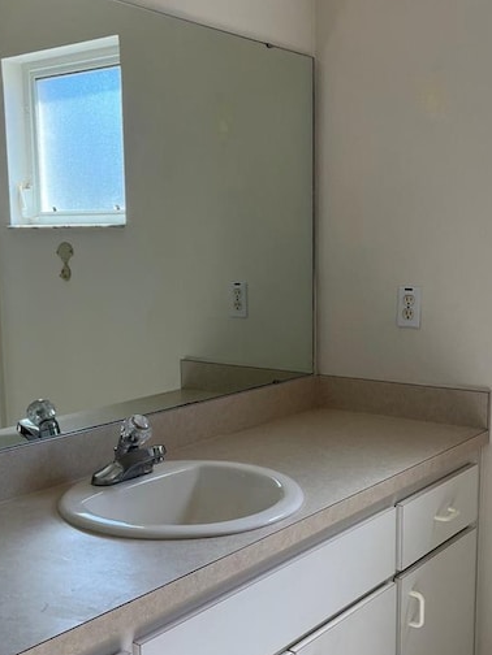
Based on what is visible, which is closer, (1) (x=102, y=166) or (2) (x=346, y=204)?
(1) (x=102, y=166)

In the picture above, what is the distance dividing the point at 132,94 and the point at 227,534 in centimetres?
106

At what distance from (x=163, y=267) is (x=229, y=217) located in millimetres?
298

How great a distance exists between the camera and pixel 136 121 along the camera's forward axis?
201cm

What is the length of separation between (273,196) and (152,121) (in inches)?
19.1

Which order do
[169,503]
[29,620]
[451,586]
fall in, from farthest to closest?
[451,586] → [169,503] → [29,620]

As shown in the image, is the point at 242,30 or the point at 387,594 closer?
the point at 387,594

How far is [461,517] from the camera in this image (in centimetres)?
219

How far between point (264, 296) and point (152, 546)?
1105mm

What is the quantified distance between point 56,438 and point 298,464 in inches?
21.1

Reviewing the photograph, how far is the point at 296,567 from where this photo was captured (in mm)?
1548

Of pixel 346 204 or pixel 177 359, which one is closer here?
pixel 177 359

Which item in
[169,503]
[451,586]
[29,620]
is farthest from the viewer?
[451,586]

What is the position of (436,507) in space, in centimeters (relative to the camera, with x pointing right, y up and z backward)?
(46, -44, -206)

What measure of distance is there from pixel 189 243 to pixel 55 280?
44cm

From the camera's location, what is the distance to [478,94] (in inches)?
87.8

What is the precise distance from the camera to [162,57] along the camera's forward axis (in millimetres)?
2054

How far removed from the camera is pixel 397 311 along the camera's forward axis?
7.88ft

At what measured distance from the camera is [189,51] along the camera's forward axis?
2126mm

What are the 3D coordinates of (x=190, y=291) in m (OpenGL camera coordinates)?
(-0.14, 0.09, -2.17)

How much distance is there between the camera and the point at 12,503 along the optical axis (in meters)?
1.66

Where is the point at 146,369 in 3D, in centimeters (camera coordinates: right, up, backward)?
(-23, -10, -202)

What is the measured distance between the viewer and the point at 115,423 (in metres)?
1.92
